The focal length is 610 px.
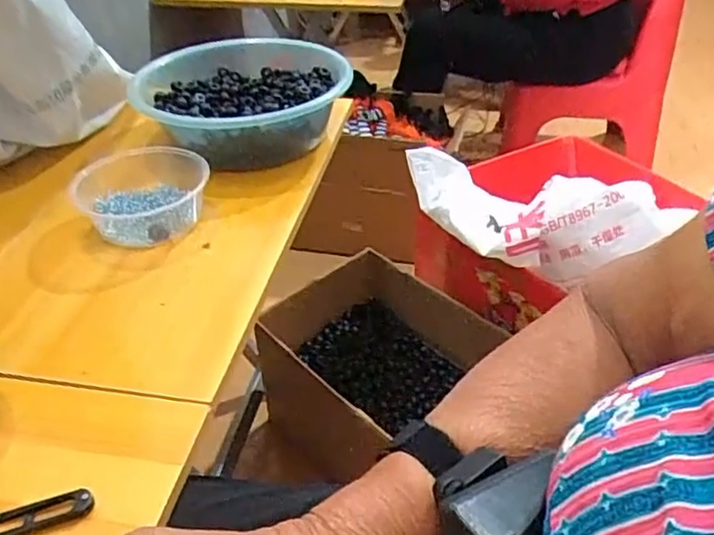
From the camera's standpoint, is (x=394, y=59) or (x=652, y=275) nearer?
(x=652, y=275)

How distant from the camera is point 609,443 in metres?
0.214

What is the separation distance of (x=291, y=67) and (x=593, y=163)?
2.192 feet

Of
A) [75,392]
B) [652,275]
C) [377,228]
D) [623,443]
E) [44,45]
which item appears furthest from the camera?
[377,228]

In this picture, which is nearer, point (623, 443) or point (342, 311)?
point (623, 443)

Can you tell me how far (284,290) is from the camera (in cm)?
142.8

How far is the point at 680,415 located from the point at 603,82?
1.496m

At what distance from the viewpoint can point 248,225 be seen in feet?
2.292

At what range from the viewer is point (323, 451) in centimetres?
92.4

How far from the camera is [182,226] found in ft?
2.174

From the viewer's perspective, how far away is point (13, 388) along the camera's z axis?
491mm

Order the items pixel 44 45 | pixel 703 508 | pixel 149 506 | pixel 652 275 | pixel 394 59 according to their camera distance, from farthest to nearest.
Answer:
pixel 394 59 → pixel 44 45 → pixel 149 506 → pixel 652 275 → pixel 703 508

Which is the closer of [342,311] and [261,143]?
[261,143]

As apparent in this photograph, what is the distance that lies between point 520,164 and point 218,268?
0.706 metres

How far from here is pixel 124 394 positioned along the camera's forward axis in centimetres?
48.4

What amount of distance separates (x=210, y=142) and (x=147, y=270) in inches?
7.65

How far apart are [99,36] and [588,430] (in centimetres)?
145.4

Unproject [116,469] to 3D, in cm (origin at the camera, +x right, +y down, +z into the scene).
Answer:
(-17.1, 14.4, 43.4)

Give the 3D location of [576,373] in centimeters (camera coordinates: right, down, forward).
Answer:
(10.8, 5.2, 30.0)

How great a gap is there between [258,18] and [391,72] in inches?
44.75

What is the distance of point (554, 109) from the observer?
1.524 meters

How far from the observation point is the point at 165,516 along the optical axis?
41.4 centimetres

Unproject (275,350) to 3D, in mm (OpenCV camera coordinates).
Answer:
(-112, 115, 845)
